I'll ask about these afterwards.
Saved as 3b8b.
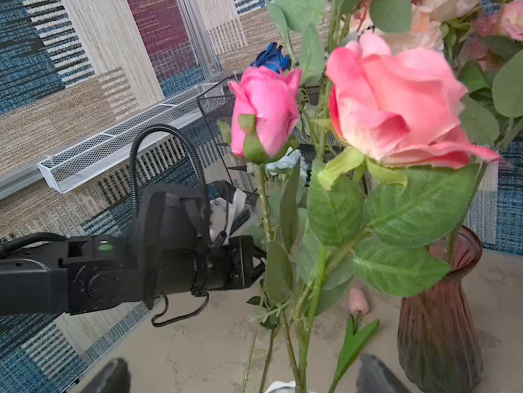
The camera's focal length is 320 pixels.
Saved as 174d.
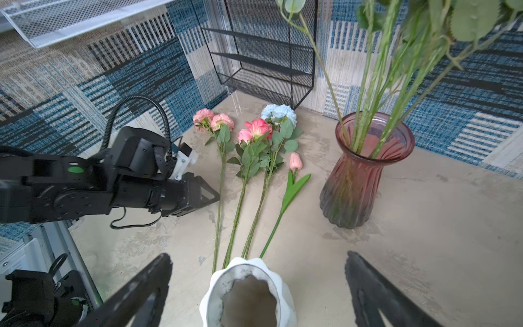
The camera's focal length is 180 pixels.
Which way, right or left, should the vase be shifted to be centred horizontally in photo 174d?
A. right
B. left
B
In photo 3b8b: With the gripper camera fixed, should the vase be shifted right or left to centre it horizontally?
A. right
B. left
B
